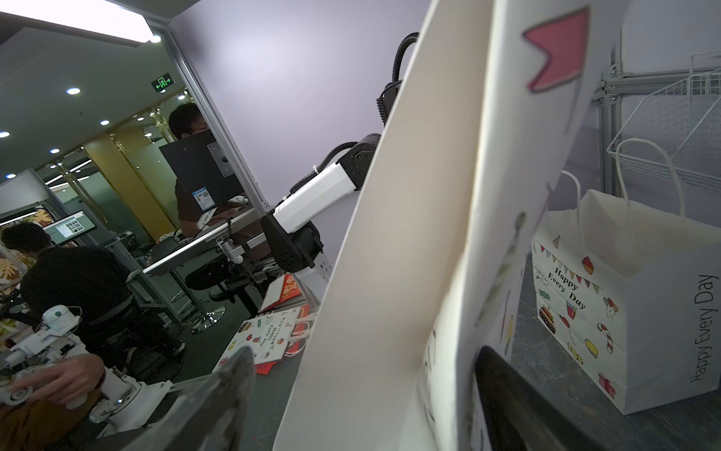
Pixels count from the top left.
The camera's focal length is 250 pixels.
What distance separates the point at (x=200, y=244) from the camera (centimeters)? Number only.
85.3
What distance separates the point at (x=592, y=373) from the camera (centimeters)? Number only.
45.8
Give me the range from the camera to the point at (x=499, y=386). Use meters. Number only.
0.074
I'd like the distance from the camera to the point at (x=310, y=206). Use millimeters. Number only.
416
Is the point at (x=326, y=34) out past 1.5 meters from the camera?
Nope
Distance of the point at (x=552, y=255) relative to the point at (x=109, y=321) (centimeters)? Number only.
299.9
